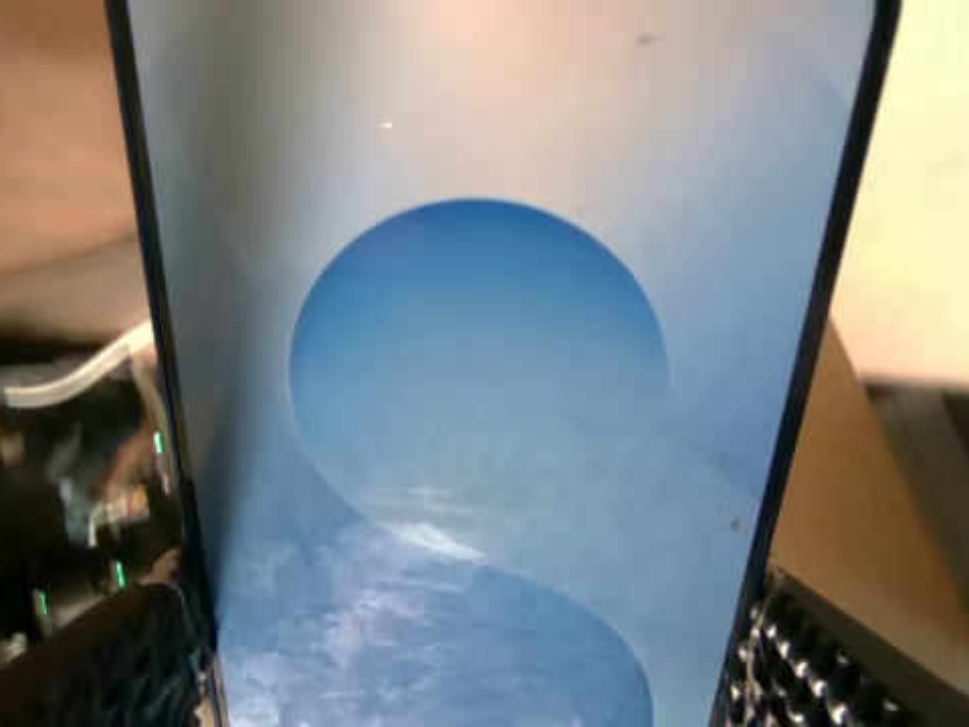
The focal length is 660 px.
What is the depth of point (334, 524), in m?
0.085
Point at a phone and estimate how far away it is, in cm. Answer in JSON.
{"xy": [497, 200], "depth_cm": 7.2}
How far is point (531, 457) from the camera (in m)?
0.081
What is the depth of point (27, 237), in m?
0.360
